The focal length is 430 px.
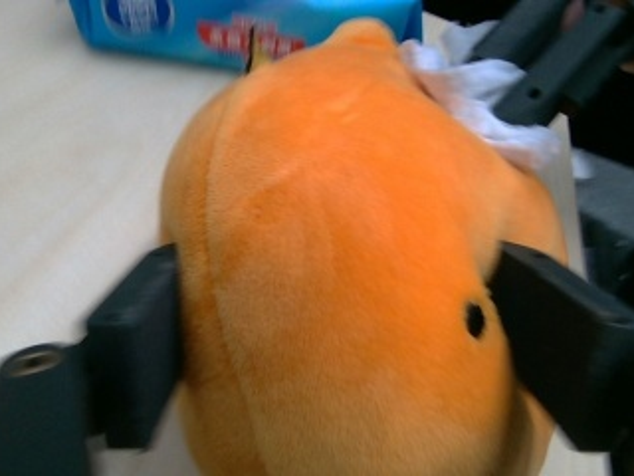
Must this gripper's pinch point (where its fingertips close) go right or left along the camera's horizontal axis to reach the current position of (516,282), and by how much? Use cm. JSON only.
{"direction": "right", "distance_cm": 3.2}

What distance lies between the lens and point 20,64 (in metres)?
0.222

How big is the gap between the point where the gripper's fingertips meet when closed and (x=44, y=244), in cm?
11.9

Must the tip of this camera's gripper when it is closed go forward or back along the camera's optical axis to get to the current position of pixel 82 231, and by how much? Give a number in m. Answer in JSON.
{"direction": "forward", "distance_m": 0.054}

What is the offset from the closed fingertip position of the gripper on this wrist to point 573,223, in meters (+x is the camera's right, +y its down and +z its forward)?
(0.141, -0.016, 0.136)

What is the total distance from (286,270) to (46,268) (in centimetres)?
12.7

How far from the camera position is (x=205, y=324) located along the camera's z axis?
7.5cm

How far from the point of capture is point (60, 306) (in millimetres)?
147

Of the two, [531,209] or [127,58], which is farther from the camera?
[127,58]

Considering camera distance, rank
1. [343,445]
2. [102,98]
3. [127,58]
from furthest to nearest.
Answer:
[127,58] > [102,98] > [343,445]

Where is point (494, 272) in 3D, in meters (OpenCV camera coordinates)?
(0.036, 0.007, 0.088)

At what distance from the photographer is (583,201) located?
55.82 inches

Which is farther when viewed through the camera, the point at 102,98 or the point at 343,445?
the point at 102,98

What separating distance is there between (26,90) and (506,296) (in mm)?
239

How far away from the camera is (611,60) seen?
0.115 meters

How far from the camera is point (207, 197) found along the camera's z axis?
0.076m

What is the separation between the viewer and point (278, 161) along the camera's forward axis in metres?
0.074

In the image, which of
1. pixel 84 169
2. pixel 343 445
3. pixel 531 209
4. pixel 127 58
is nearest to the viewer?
pixel 343 445

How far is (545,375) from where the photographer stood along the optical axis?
2.93 inches

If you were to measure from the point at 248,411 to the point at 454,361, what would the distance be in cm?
3.4

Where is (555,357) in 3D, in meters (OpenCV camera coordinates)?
(0.040, 0.020, 0.073)

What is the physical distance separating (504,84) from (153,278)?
96mm

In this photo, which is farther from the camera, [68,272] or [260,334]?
[68,272]

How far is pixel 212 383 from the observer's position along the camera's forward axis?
0.073 metres

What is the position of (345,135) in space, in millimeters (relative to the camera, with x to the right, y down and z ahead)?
(5, -18, 76)

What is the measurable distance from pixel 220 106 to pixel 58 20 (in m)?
0.241

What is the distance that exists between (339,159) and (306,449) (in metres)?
0.047
